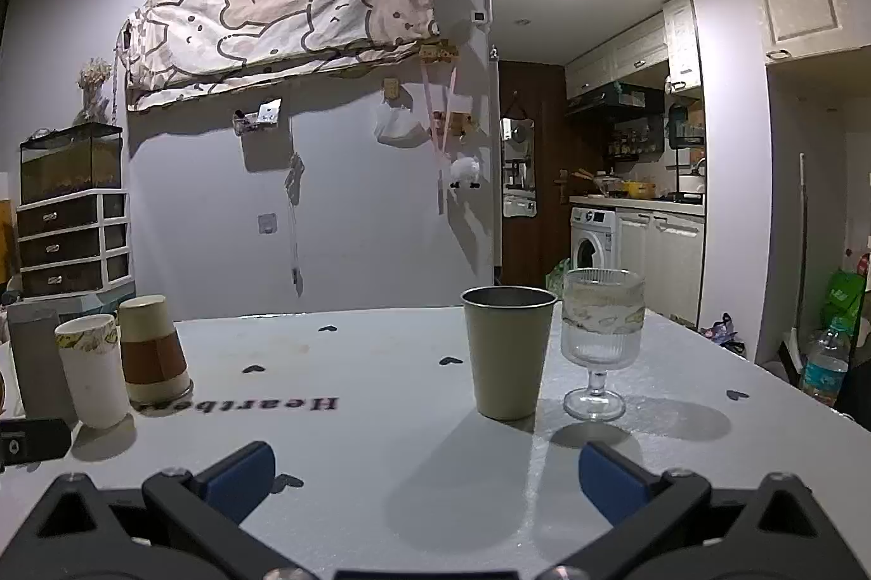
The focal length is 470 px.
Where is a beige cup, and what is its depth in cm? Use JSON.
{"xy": [507, 351], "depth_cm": 38.2}
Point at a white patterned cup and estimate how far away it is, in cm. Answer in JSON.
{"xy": [90, 369], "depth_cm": 35.0}
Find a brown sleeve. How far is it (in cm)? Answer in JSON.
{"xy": [152, 351], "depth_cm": 42.8}
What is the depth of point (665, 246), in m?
2.18
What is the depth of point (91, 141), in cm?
99.4
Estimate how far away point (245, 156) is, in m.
1.24
